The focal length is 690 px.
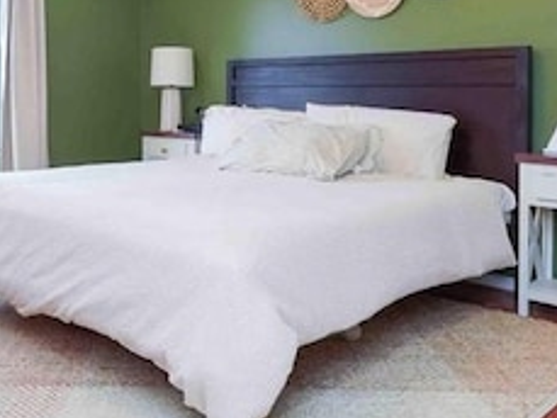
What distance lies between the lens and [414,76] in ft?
12.9

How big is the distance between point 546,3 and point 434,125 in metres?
0.80

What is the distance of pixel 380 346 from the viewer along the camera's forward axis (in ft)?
9.52

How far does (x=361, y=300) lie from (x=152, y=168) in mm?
1493

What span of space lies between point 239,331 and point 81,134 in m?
3.61

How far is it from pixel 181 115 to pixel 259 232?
3204mm

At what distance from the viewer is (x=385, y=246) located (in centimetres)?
257

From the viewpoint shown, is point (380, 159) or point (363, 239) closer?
point (363, 239)

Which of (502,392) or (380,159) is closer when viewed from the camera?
(502,392)

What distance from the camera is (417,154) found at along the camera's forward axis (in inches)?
139

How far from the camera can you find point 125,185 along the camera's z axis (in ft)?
9.42

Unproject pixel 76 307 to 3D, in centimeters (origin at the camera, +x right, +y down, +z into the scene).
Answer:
(-70, 33, 233)

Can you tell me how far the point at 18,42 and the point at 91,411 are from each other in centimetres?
315

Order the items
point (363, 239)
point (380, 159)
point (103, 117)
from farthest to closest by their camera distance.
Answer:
point (103, 117) → point (380, 159) → point (363, 239)

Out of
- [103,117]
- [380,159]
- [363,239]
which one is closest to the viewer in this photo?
[363,239]

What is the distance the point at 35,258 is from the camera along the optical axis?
249 cm

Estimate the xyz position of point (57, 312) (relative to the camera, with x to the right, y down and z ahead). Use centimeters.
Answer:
(-80, 36, 241)

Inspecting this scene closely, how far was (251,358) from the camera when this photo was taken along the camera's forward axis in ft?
6.26

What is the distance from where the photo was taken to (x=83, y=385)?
7.80ft

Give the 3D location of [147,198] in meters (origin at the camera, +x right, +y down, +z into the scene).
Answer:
(-0.52, -0.05, 2.60)

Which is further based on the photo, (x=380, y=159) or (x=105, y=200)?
(x=380, y=159)

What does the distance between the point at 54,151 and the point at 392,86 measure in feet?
8.31

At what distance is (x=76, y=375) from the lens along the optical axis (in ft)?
8.04
